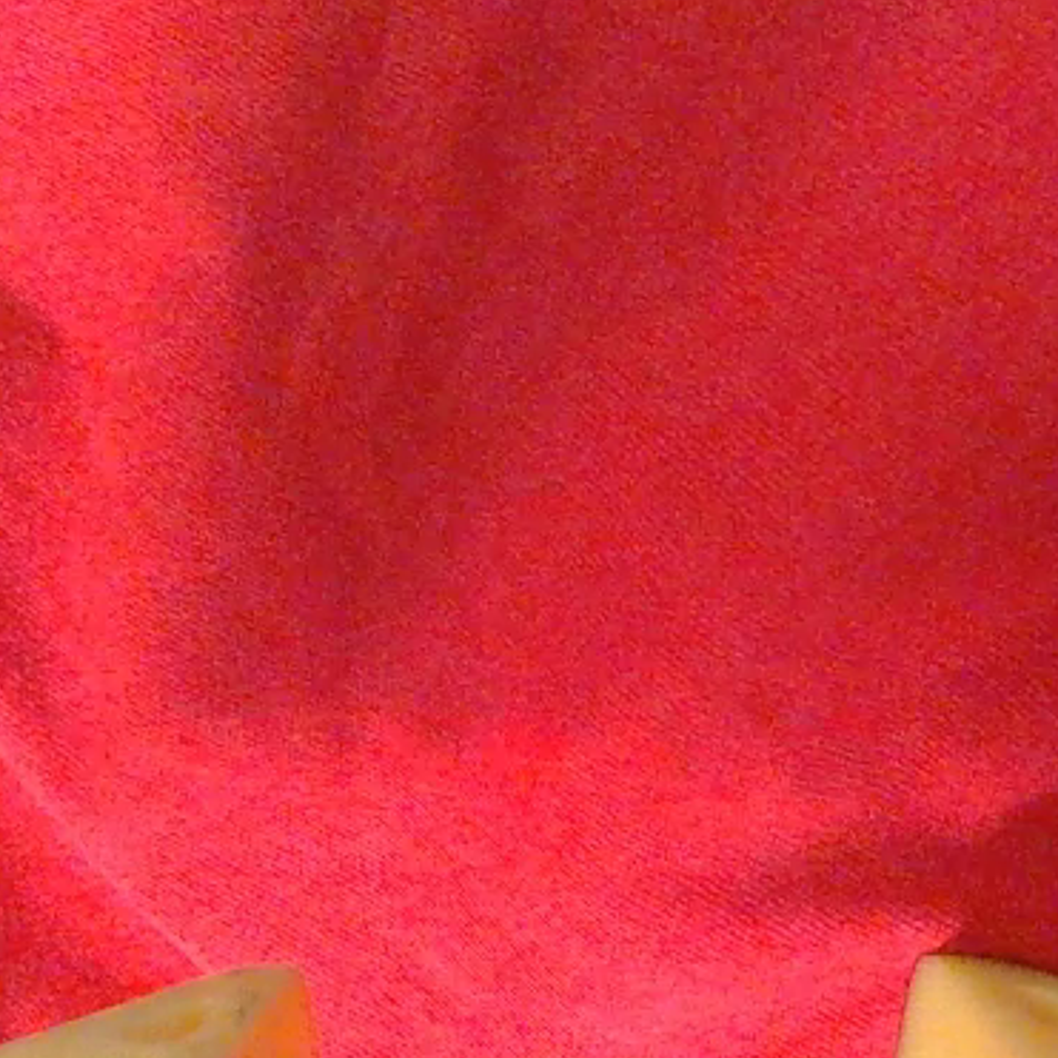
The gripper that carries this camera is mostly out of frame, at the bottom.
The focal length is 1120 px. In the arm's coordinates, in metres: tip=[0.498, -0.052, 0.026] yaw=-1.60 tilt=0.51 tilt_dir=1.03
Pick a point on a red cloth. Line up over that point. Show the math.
Red cloth: pixel (586, 480)
Spot straight below the gripper: (647, 975)
Gap right in the image ~ -0.005 m
Gap up in the image ~ 0.043 m
Image right, in the arm's axes = (cos(yaw), sin(yaw)) = (cos(-1.60), sin(-1.60)) = (-0.029, -1.000)
Image up, in the arm's axes = (-sin(yaw), cos(yaw)) = (1.000, -0.029)
Move = gap right * image right + gap up * image up = -0.005 * (-0.029, -1.000) + 0.043 * (1.000, -0.029) = (0.043, 0.004) m
Target = tip + move = (0.498, -0.052) + (0.043, 0.004) = (0.541, -0.048) m
Distance to move = sqrt(0.043**2 + 0.004**2) = 0.043 m
Lined up to begin with (within 0.02 m)? 0.043 >= 0.02, so no
